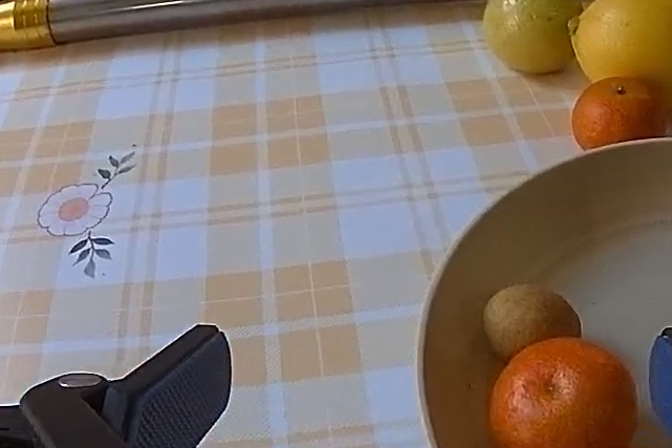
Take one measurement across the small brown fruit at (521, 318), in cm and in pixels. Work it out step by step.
Real size ~ 2.5 cm
Opposite edges: (485, 330), (570, 303)
Size in pixels = sqrt((570 - 485)**2 + (330 - 303)**2) = 89 px
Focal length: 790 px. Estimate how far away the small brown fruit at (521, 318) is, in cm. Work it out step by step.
Depth = focal length * real size / size in pixels = 790 * 2.5 / 89 = 22.2 cm
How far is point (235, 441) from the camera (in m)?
0.211
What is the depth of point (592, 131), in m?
0.298
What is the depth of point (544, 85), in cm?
35.8
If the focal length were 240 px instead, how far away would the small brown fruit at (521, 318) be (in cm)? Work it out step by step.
Depth = focal length * real size / size in pixels = 240 * 2.5 / 89 = 6.7 cm
